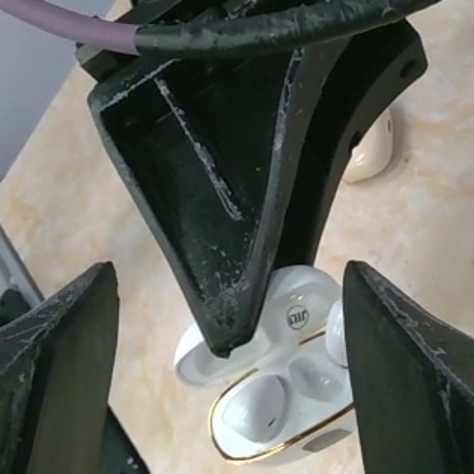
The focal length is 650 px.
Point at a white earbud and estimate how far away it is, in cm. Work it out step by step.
Location: (255, 410)
Opposite edges: (236, 433), (283, 386)
Apparent span = √((283 - 236)² + (433 - 386)²) = 66 px
Physical span ≈ 1.8 cm
Distance = focal length · physical span / apparent span = 650 · 1.8 / 66 = 17.7 cm
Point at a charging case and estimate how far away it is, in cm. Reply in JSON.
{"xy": [286, 354], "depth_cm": 17.7}
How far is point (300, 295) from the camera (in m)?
0.17
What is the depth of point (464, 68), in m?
0.37
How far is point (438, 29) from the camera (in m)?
0.40
